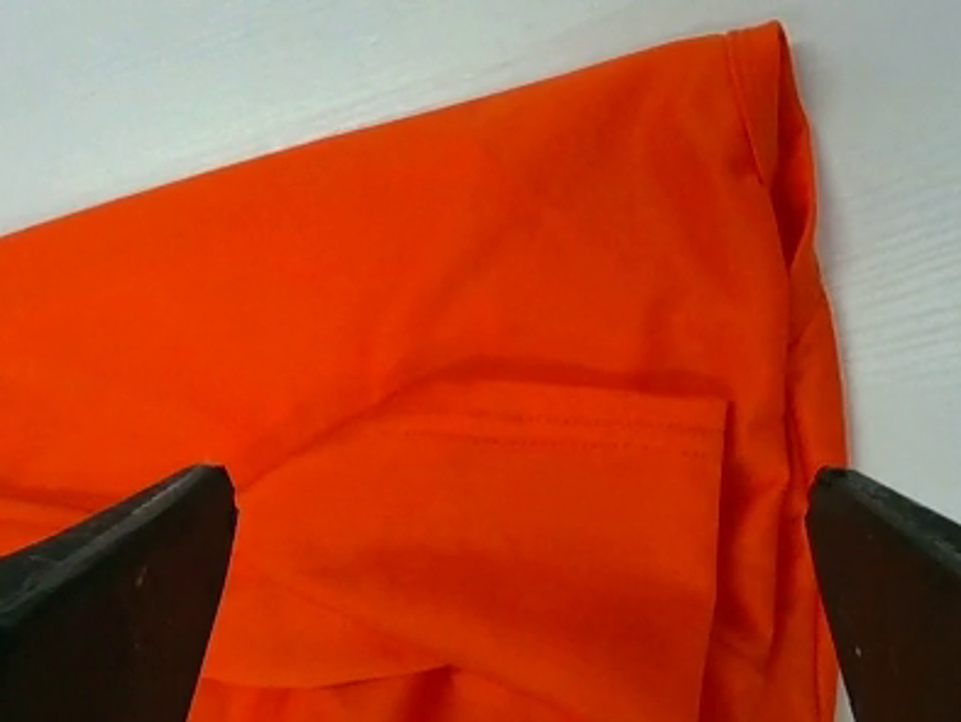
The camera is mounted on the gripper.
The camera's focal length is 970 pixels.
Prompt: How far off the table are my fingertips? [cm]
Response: 14.9 cm

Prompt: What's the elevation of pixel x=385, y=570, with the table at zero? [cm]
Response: 2.8 cm

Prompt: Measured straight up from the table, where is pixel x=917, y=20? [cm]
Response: 0.0 cm

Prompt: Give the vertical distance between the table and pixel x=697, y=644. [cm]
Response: 3.2 cm

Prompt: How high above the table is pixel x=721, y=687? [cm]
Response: 1.9 cm

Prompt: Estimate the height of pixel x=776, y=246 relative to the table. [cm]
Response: 1.7 cm

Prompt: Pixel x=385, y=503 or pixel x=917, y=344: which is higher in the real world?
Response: pixel x=385, y=503

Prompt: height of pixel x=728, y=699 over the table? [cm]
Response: 1.7 cm

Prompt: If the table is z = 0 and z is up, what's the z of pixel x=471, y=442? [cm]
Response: 1.7 cm

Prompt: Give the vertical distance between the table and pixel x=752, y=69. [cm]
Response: 2.1 cm

